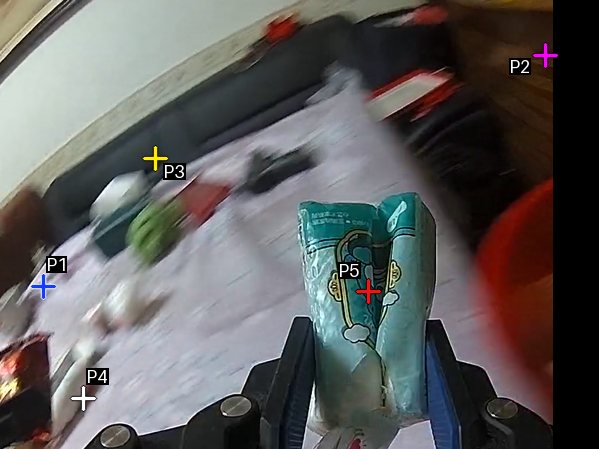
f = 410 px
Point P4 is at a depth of 0.380 m.
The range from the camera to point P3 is 1.751 m.
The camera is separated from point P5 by 0.112 m.
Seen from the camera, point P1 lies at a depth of 0.743 m.
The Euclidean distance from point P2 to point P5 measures 0.706 m.
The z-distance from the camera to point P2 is 0.559 m.
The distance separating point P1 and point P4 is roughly 0.460 m.
